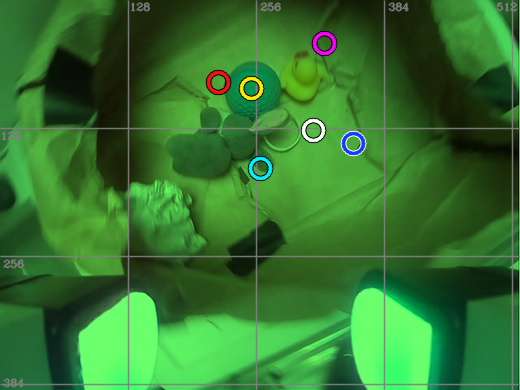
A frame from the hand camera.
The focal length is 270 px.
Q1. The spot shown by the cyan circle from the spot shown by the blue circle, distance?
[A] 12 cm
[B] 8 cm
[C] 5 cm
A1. [B]

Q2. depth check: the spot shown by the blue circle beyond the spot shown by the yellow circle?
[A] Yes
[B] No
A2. [A]

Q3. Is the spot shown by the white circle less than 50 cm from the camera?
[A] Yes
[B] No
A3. [A]

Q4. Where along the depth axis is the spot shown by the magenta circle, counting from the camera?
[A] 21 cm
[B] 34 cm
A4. [A]

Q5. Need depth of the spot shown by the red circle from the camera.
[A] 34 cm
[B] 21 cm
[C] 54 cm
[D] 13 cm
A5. [B]

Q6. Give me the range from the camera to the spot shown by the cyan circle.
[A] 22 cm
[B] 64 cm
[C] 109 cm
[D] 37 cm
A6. [A]

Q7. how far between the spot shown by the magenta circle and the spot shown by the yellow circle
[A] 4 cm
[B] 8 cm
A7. [B]

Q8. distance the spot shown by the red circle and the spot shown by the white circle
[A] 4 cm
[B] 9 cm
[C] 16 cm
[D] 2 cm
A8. [B]

